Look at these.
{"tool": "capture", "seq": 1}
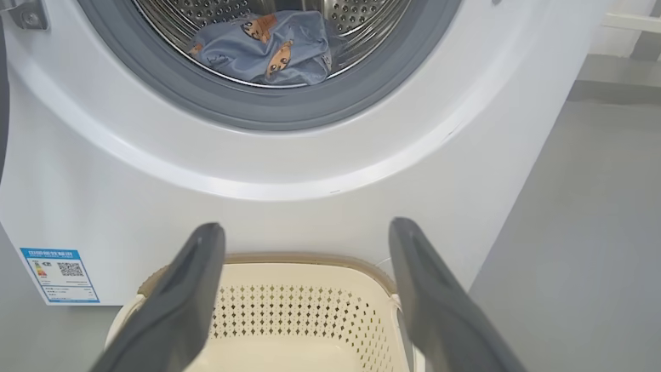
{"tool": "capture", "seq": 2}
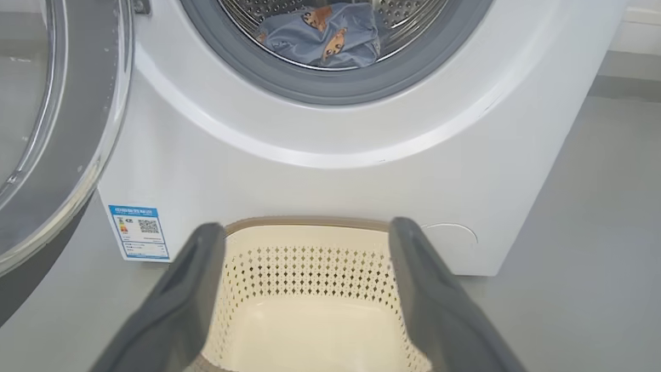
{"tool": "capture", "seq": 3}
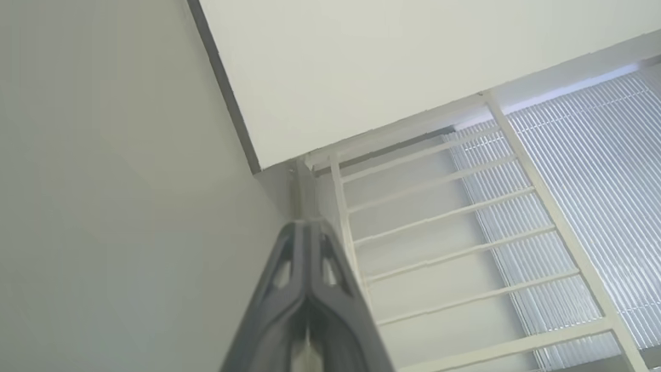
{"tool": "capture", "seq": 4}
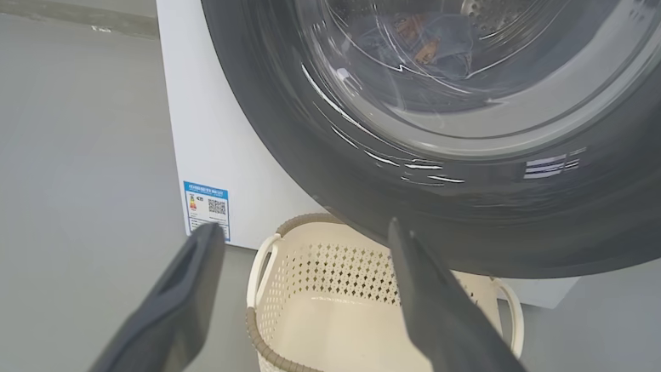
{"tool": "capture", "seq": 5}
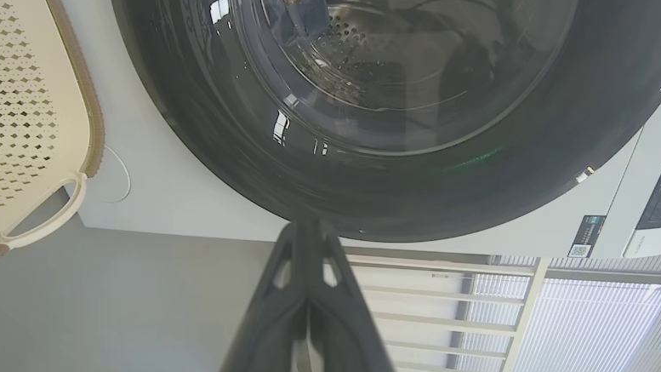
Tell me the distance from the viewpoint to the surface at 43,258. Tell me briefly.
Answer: Somewhere near 0.52 m.
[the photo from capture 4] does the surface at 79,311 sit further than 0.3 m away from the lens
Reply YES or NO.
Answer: YES
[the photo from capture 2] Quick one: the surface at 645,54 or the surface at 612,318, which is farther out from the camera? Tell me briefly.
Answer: The surface at 645,54.
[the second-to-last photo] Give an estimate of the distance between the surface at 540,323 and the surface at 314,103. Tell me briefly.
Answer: approx 0.47 m
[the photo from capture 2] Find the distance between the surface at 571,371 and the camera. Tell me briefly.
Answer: Close to 0.54 m.
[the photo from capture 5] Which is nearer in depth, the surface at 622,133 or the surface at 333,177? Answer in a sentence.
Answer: The surface at 622,133 is nearer.
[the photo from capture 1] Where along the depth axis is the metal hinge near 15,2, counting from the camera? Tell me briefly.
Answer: Somewhere near 0.28 m.
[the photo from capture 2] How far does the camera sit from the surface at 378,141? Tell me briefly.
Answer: Maybe 0.49 m.
